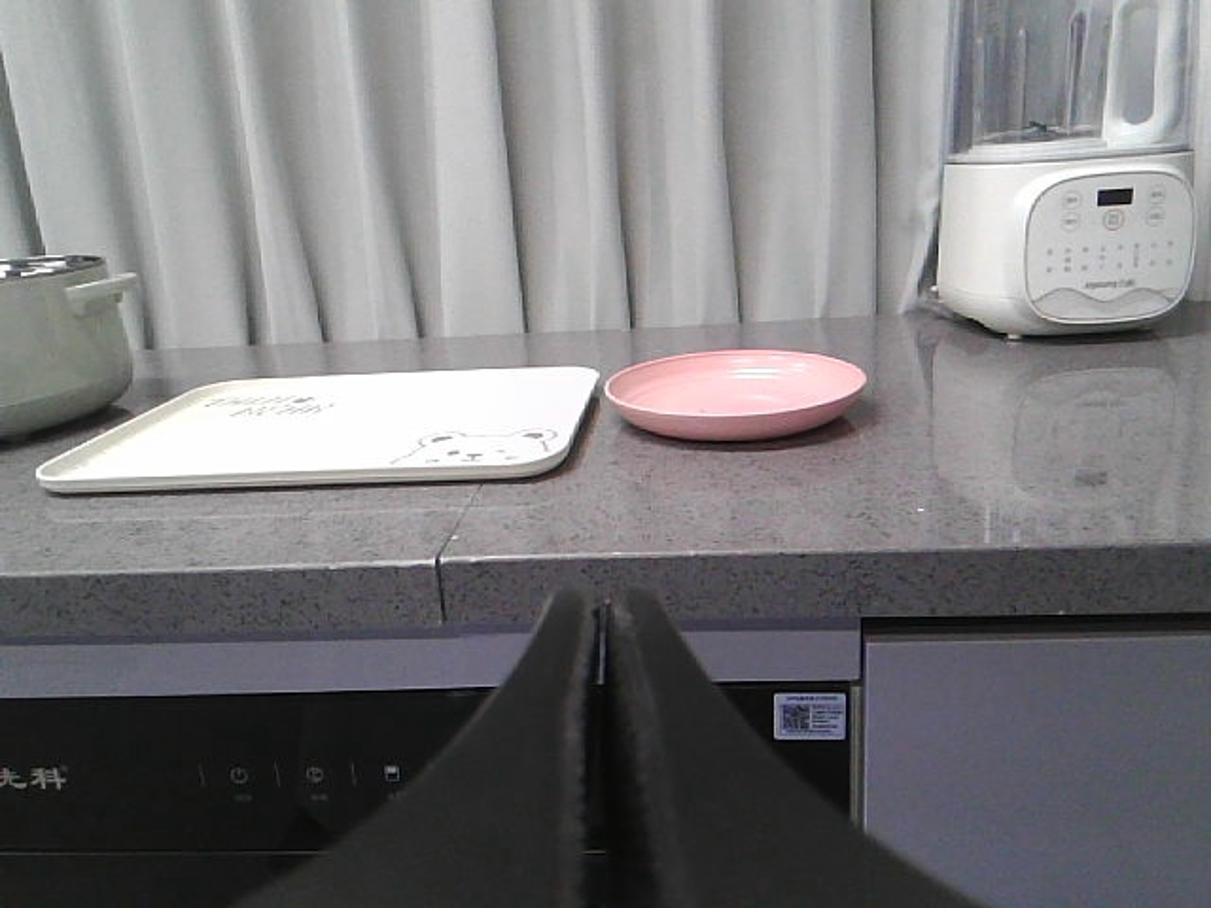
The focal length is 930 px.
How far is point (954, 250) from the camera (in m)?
0.956
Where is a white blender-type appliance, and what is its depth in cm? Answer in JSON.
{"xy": [1066, 235], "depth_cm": 84.3}
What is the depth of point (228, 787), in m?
0.580
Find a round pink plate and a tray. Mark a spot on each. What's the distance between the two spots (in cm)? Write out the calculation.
Round pink plate: pixel (721, 396), depth ≈ 76.3 cm
Tray: pixel (464, 424), depth ≈ 74.2 cm
Gap in the image plane ≈ 20.8 cm
Depth gap = 76.3 − 74.2 = 2.1 cm
Distance = √(gap in the image plane² + depth gap²) = √(20.8² + 2.1²) = 20.9 cm
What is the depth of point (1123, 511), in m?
0.513
